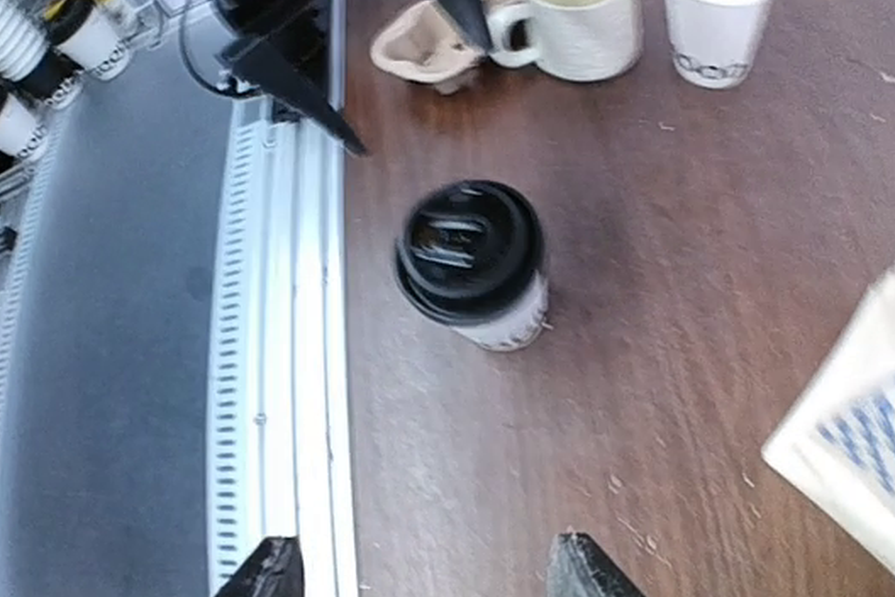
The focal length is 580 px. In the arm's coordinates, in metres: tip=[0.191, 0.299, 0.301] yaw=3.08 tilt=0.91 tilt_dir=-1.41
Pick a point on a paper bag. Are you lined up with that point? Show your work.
Paper bag: pixel (861, 445)
Where the gripper would land if it went straight down: (554, 533)
Offset right in the image ≈ 0.159 m
Offset up in the image ≈ 0.018 m
Image right, in the arm's axes = (cos(yaw), sin(yaw)) = (cos(3.08), sin(3.08)) = (-0.998, 0.062)
Image up, in the arm's axes = (-sin(yaw), cos(yaw)) = (-0.062, -0.998)
Move = offset right * image right + offset up * image up = 0.159 * (-0.998, 0.062) + 0.018 * (-0.062, -0.998) = (-0.160, -0.008) m
New position = tip + move = (0.191, 0.299) + (-0.160, -0.008) = (0.031, 0.291) m
Length of the move = sqrt((-0.160)^2 + (-0.008)^2) = 0.160 m
Lined up (within 0.02 m)? 0.160 >= 0.02, so no
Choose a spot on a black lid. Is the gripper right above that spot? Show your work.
Black lid: pixel (470, 245)
Where the gripper would land if it went straight down: (554, 533)
Offset right in the image ≈ -0.023 m
Offset up in the image ≈ 0.154 m
Image right, in the arm's axes = (cos(yaw), sin(yaw)) = (cos(3.08), sin(3.08)) = (-0.998, 0.062)
Image up, in the arm's axes = (-sin(yaw), cos(yaw)) = (-0.062, -0.998)
Move = offset right * image right + offset up * image up = -0.023 * (-0.998, 0.062) + 0.154 * (-0.062, -0.998) = (0.013, -0.155) m
New position = tip + move = (0.191, 0.299) + (0.013, -0.155) = (0.204, 0.144) m
Length of the move = sqrt(0.013^2 + (-0.155)^2) = 0.156 m
Lined up (within 0.02 m)? 0.156 >= 0.02, so no
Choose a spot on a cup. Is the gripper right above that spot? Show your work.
Cup: pixel (580, 12)
Where the gripper would land if it went straight down: (554, 533)
Offset right in the image ≈ 0.073 m
Offset up in the image ≈ 0.361 m
Image right, in the arm's axes = (cos(yaw), sin(yaw)) = (cos(3.08), sin(3.08)) = (-0.998, 0.062)
Image up, in the arm's axes = (-sin(yaw), cos(yaw)) = (-0.062, -0.998)
Move = offset right * image right + offset up * image up = 0.073 * (-0.998, 0.062) + 0.361 * (-0.062, -0.998) = (-0.095, -0.356) m
New position = tip + move = (0.191, 0.299) + (-0.095, -0.356) = (0.096, -0.057) m
Length of the move = sqrt((-0.095)^2 + (-0.356)^2) = 0.368 m
Lined up (within 0.02 m)? 0.368 >= 0.02, so no
